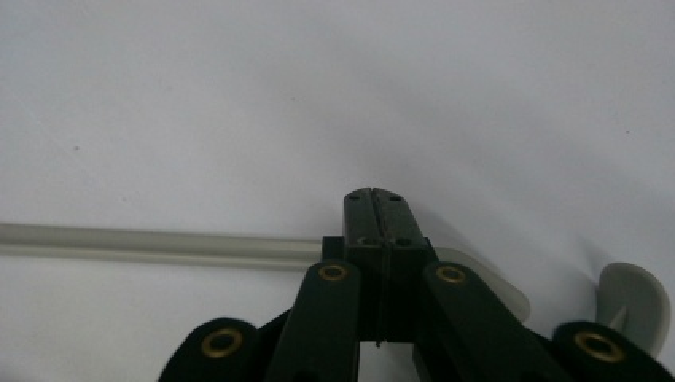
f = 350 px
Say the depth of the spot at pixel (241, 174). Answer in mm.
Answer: 134 mm
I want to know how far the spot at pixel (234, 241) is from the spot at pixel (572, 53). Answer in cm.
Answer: 16.4 cm
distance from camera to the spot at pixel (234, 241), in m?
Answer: 0.126 m
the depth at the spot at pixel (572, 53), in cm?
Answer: 15.2 cm
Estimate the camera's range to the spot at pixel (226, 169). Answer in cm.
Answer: 13.5 cm
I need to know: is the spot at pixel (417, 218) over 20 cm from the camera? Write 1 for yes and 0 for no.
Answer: 0
